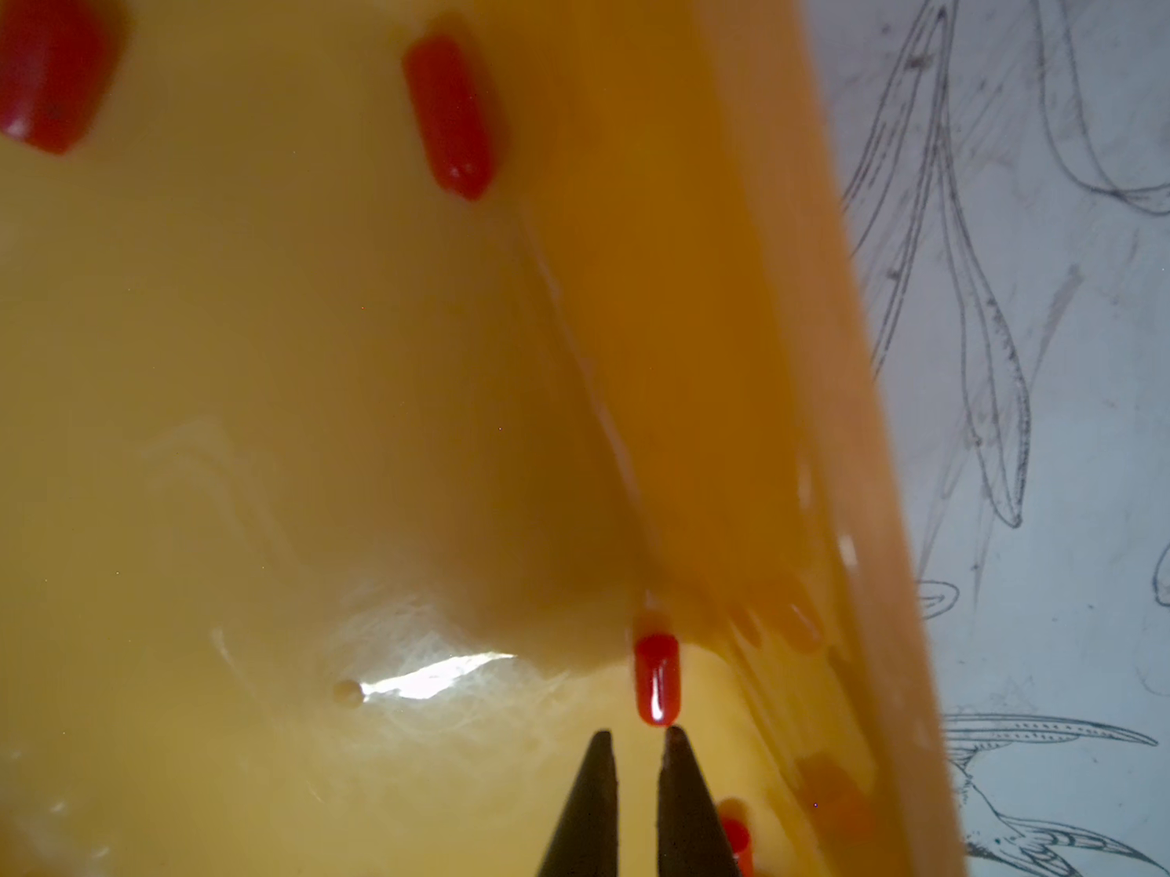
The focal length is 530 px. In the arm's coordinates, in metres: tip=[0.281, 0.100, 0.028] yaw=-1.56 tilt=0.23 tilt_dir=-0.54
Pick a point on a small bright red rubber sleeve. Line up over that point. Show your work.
Small bright red rubber sleeve: at (656, 681)
Where the gripper would land: (628, 695)
Offset right in the picture ≈ 0.006 m
Offset up in the picture ≈ 0.004 m
Picture right, in the arm's axes = (cos(yaw), sin(yaw)) = (cos(-1.56), sin(-1.56)) = (0.011, -1.000)
Picture up, in the arm's axes = (-sin(yaw), cos(yaw)) = (1.000, 0.011)
Move = offset right × picture right + offset up × picture up = 0.006 × (0.011, -1.000) + 0.004 × (1.000, 0.011) = (0.004, -0.006) m
Goal = tip + move = (0.281, 0.100) + (0.004, -0.006) = (0.285, 0.094) m
Distance to move = √(0.004² + (-0.006)²) = 0.007 m
Lined up already (within 0.02 m)? 0.007 < 0.02, so yes
